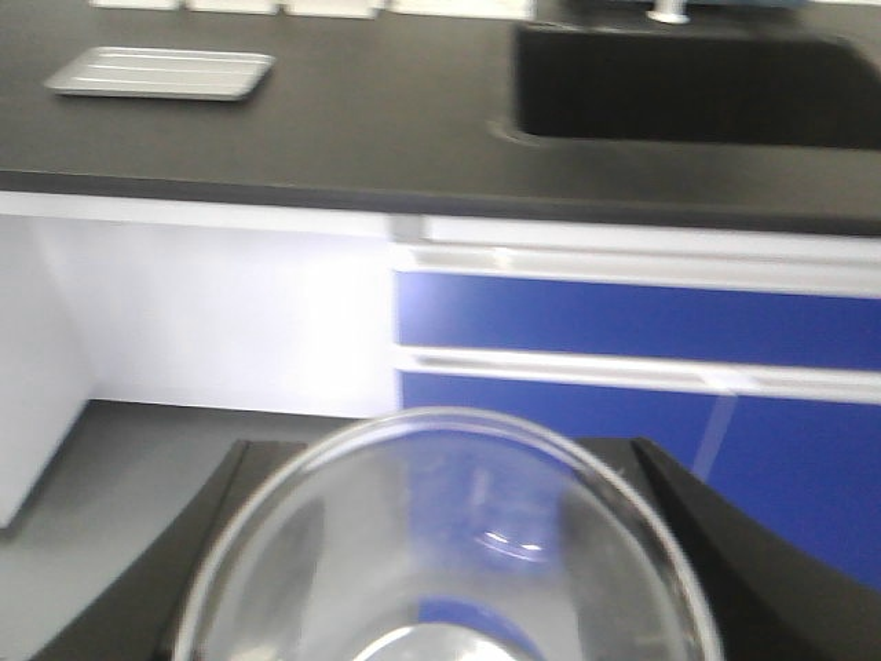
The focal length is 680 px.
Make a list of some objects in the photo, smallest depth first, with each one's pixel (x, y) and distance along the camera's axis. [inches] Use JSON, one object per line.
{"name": "blue cabinet", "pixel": [677, 422], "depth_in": 33.1}
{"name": "blue cabinet", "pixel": [808, 471], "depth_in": 34.6}
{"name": "silver metal tray", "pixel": [128, 72], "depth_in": 34.9}
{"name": "black sink", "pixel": [801, 91], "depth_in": 42.1}

